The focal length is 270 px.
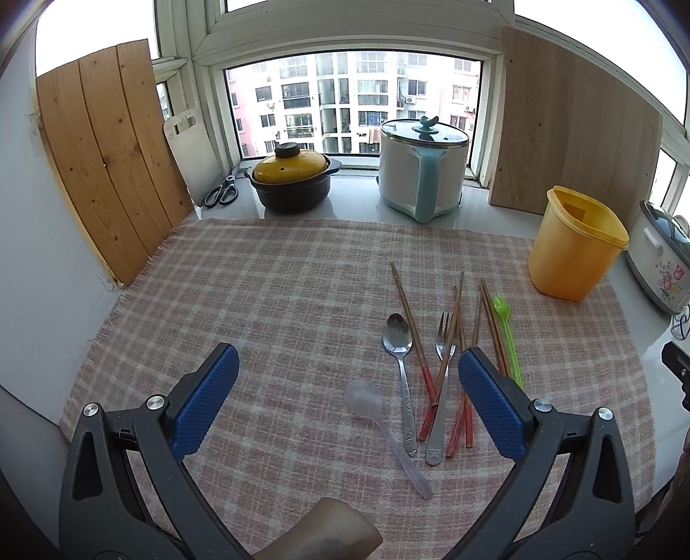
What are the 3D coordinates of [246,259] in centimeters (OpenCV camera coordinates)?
(-16.4, -2.1, 41.5)

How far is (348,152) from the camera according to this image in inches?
25.30

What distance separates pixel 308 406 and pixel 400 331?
0.445ft

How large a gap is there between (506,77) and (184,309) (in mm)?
708

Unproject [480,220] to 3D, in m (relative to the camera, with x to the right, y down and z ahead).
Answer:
(0.265, -0.102, 0.471)

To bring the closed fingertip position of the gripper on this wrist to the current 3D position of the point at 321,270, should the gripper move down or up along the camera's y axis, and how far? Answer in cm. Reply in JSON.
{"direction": "up", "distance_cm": 3.7}

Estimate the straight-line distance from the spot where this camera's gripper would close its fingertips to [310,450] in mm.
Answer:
170

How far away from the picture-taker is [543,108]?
35.1cm

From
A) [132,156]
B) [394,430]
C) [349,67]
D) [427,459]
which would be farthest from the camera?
[349,67]

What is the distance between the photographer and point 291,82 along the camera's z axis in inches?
20.39

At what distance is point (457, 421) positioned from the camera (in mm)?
226

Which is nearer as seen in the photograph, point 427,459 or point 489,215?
point 427,459

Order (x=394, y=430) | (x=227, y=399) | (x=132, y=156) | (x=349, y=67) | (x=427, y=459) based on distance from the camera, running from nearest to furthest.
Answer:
(x=427, y=459), (x=394, y=430), (x=227, y=399), (x=132, y=156), (x=349, y=67)

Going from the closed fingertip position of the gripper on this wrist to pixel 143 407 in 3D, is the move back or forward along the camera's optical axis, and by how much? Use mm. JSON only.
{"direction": "back", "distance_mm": 73}

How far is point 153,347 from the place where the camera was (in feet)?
0.975

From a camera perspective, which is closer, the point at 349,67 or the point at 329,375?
the point at 329,375

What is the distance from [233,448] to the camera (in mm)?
215

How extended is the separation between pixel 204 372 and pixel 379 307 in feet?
0.900

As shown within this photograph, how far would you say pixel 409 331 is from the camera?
30.5cm

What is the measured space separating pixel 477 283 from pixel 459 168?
0.209 m

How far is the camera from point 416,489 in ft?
0.598

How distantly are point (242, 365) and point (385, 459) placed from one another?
0.634ft

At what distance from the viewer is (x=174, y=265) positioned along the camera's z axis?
1.368 ft

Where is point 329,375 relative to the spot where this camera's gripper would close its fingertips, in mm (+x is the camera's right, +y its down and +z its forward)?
(-18, 80, 147)

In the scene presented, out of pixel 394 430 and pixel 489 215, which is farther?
pixel 489 215

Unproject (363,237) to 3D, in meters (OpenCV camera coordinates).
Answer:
(0.028, -0.058, 0.439)

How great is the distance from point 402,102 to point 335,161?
23.9cm
